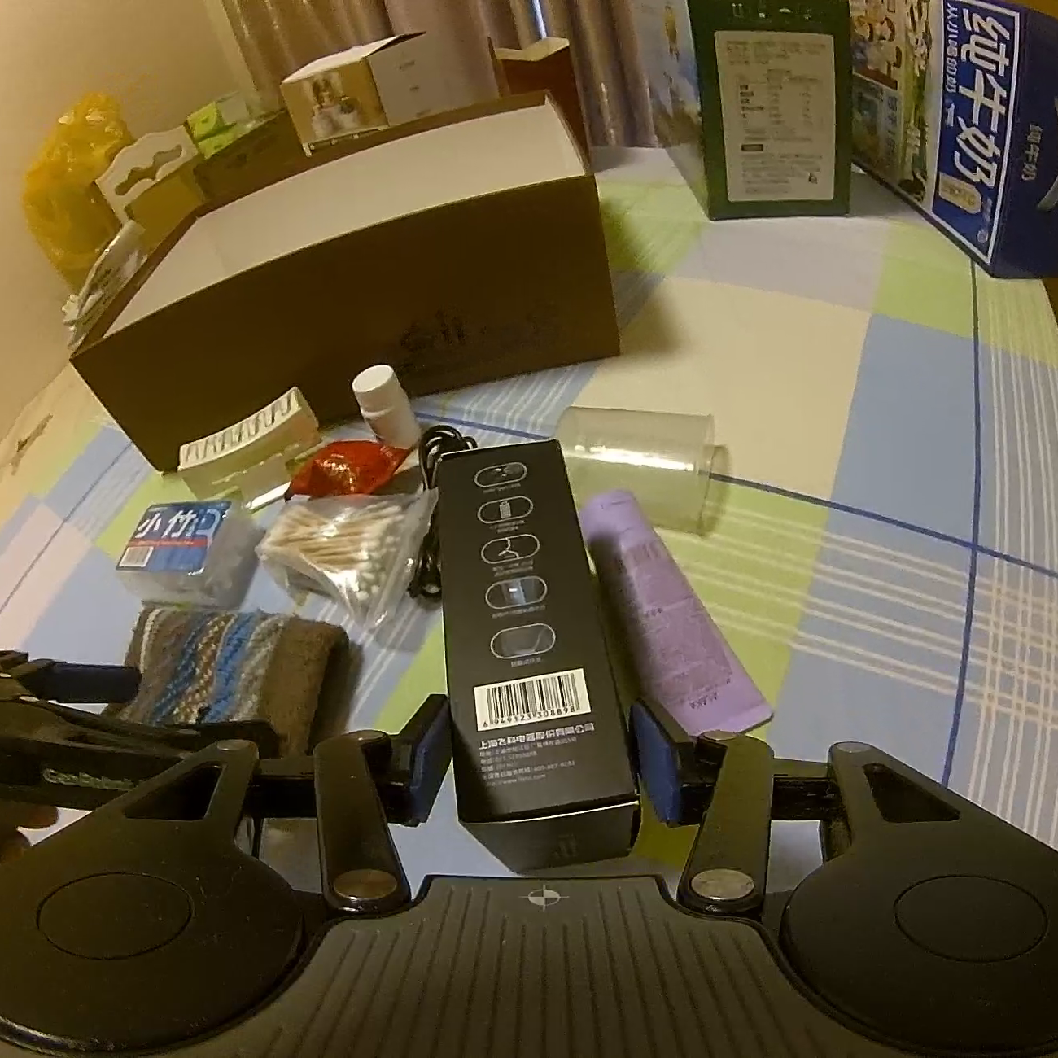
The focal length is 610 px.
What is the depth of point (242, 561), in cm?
30.6
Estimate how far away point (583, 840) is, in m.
0.13
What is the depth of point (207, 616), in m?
0.27
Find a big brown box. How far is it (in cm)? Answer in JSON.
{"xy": [350, 325], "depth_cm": 31.1}
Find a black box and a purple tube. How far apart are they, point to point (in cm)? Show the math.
Black box: at (529, 618), depth ~ 14.6 cm
Purple tube: at (667, 618), depth ~ 22.7 cm
Offset in the image plane ~ 5.1 cm
Depth offset = 22.7 - 14.6 = 8.1 cm
Total distance = sqrt(offset in the image plane**2 + depth offset**2) = sqrt(5.1**2 + 8.1**2) = 9.6 cm
